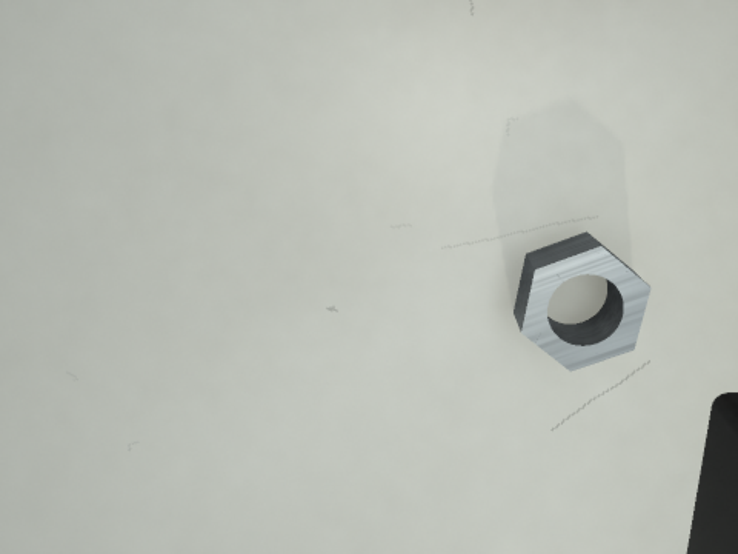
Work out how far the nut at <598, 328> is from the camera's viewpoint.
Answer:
approximately 0.160 metres
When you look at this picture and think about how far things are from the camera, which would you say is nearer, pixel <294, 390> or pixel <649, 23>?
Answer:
pixel <649, 23>
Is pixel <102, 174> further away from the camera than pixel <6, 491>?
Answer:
no
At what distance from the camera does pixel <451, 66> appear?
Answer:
approximately 0.152 metres
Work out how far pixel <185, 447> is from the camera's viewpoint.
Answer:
approximately 0.184 metres
